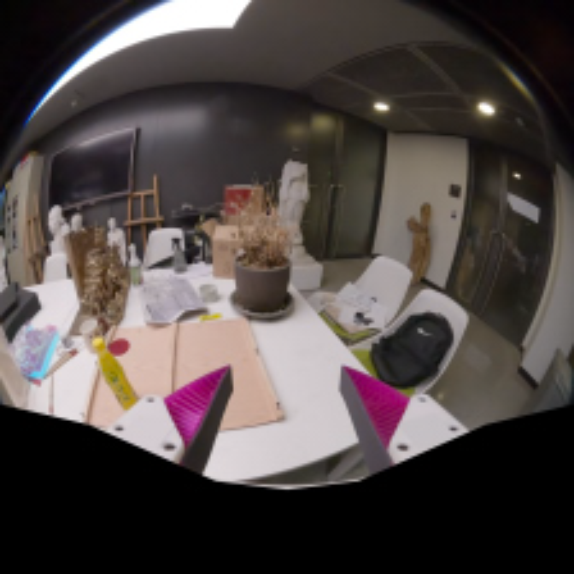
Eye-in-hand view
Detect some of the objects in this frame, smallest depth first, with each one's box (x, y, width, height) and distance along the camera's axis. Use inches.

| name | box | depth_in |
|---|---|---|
| yellow bottle | [92, 338, 46, 72] | 13.7 |
| brown drawing board | [87, 318, 195, 112] | 23.4 |
| potted dried plant | [236, 205, 56, 108] | 33.8 |
| dried flower bunch | [238, 202, 54, 67] | 33.9 |
| newspaper | [141, 277, 67, 48] | 35.5 |
| black backpack | [372, 313, 82, 74] | 37.4 |
| cardboard box | [213, 226, 25, 53] | 43.6 |
| white chair | [354, 290, 115, 105] | 43.9 |
| white chair | [308, 256, 105, 69] | 60.3 |
| white chair | [144, 228, 40, 41] | 72.0 |
| wooden easel | [123, 174, 41, 77] | 85.2 |
| white statue | [279, 161, 31, 100] | 95.2 |

